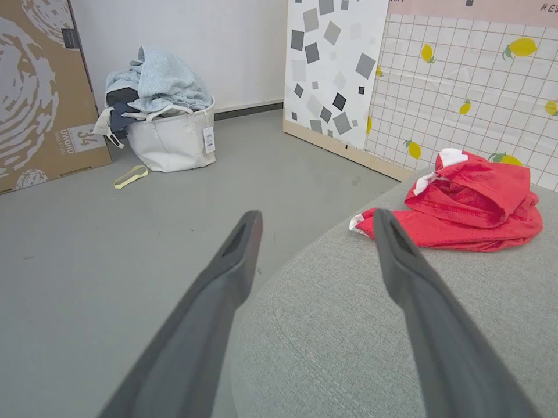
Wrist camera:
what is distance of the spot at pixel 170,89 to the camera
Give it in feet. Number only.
3.6

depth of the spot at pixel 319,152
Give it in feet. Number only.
4.9

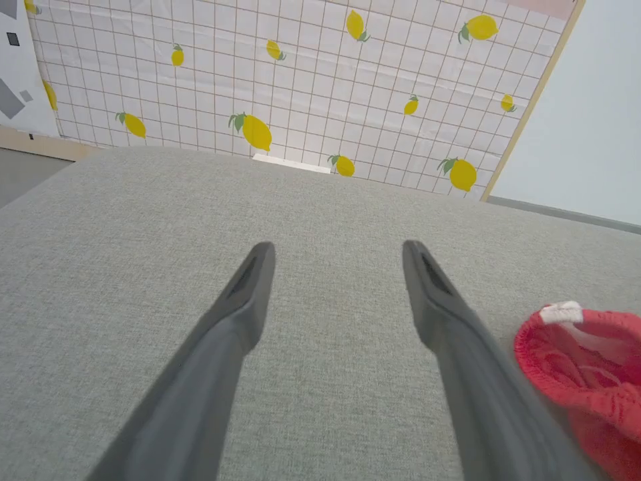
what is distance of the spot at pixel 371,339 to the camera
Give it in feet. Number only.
0.7

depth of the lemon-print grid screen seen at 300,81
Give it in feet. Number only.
2.6

